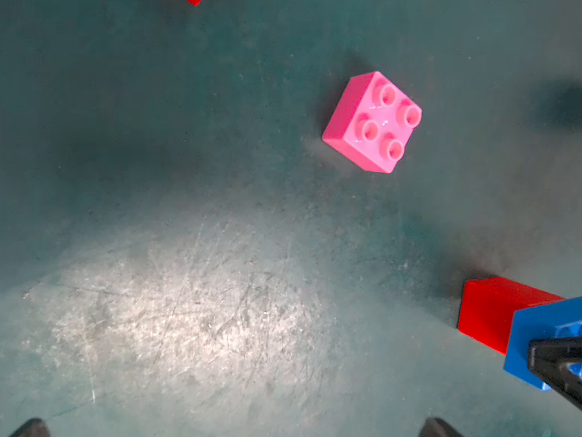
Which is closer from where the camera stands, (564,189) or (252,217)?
(252,217)

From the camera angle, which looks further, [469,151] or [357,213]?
[469,151]

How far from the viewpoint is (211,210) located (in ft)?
0.542

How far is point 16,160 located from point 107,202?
0.035 meters

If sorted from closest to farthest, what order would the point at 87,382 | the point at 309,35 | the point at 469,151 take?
the point at 87,382 → the point at 309,35 → the point at 469,151

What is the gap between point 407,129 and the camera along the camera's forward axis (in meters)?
0.184

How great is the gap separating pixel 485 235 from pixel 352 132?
122 millimetres

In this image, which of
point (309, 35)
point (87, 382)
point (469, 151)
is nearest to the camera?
point (87, 382)

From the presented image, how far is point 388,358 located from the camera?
0.742 feet

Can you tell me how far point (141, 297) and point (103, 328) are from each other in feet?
0.066

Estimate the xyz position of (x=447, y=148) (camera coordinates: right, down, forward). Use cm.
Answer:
(8.2, -3.5, 22.0)

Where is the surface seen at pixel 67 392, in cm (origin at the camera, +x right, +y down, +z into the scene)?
(-9.8, 7.1, 14.7)

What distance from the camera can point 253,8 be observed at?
161 millimetres

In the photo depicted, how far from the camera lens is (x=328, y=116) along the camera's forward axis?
0.185 meters

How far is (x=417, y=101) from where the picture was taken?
206mm

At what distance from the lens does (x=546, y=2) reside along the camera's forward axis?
23.4 cm

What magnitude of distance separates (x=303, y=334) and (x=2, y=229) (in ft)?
0.476

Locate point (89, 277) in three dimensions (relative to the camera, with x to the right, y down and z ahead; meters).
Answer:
(-0.085, 0.023, 0.145)

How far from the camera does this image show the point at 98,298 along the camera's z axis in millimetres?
148

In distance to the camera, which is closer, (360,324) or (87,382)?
(87,382)

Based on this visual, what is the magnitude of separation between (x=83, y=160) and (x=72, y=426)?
0.362 feet

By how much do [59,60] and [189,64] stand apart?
49 millimetres

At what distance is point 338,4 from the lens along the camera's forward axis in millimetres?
178
